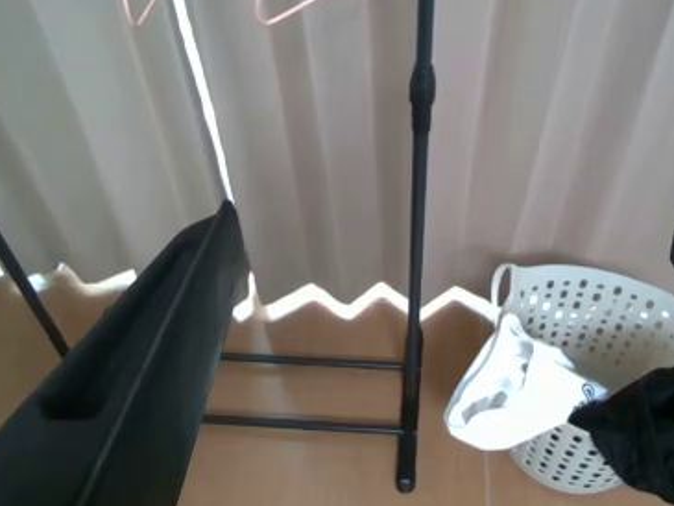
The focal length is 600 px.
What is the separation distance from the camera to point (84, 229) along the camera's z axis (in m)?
1.49

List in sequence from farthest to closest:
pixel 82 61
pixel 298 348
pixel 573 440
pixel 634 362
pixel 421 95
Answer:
pixel 298 348 > pixel 634 362 > pixel 82 61 > pixel 573 440 > pixel 421 95

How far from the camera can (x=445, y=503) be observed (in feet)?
3.93

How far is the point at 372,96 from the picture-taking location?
1.13m

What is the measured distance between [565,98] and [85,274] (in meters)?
1.23

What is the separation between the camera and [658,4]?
0.88m

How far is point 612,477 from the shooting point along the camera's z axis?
3.504 feet

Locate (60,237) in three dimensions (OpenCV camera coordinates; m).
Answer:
(-0.642, -0.036, 1.511)

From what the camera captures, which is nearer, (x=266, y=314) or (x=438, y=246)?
(x=438, y=246)

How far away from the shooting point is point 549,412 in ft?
3.15

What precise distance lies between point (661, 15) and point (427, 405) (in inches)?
35.95

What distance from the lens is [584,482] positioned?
1111mm

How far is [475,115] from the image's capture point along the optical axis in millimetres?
1142

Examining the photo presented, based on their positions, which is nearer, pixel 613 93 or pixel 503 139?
pixel 613 93

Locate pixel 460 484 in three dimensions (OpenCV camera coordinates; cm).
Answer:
(25.9, 48.2, 122.3)

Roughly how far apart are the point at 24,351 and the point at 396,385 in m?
0.89

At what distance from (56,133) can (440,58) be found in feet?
2.54

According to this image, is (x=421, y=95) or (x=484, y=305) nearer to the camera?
(x=421, y=95)

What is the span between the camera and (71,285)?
5.495 feet

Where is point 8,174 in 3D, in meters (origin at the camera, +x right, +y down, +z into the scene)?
(-0.695, -0.168, 1.390)

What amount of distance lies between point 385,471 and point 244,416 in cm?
33.2

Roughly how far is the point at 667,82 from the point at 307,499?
41.12 inches

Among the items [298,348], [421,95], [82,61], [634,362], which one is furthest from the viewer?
[298,348]
